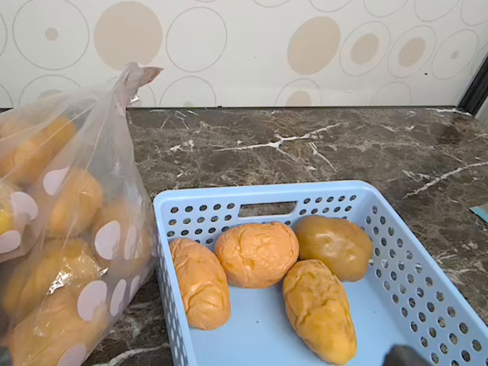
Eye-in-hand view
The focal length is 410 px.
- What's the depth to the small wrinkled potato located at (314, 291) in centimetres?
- Somewhere near 37.4 cm.
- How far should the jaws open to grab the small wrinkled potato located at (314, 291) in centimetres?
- I'd say 5.5 cm.
